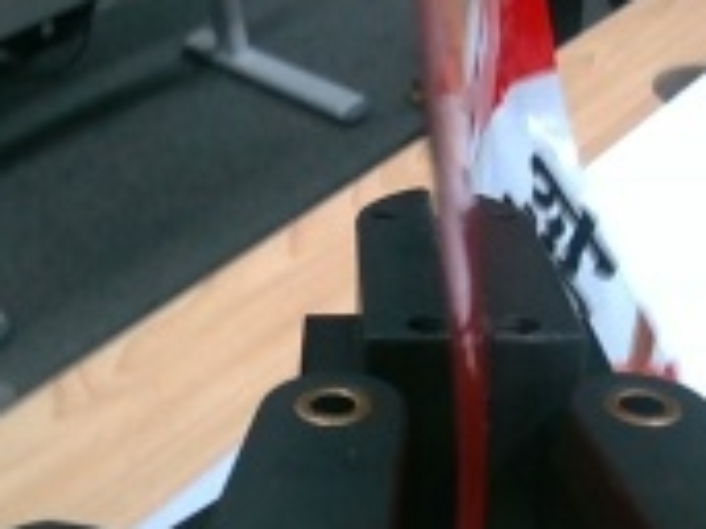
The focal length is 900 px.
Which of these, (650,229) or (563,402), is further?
(650,229)

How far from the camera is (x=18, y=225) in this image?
1.558 meters

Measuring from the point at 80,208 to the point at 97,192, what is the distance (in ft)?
0.164

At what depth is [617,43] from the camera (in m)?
0.507

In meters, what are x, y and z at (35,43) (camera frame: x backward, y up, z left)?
(-2.019, 0.485, 0.699)

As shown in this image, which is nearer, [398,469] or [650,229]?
[398,469]

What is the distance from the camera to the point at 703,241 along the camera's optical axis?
0.349m

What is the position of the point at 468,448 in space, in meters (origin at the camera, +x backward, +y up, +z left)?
(-0.085, -0.018, -0.011)

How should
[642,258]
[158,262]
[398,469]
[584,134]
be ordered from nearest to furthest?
[398,469]
[642,258]
[584,134]
[158,262]

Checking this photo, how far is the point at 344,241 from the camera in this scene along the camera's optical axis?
0.405 metres

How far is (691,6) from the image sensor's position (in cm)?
53.4

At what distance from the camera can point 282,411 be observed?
7.7 centimetres

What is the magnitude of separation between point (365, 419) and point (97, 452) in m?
0.272

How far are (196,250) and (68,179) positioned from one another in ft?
1.174

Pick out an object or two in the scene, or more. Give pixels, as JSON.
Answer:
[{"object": "thin red strip", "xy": [464, 324]}]

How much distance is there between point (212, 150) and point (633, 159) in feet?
4.455

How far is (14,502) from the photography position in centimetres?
31.1

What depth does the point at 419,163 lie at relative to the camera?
1.471 ft
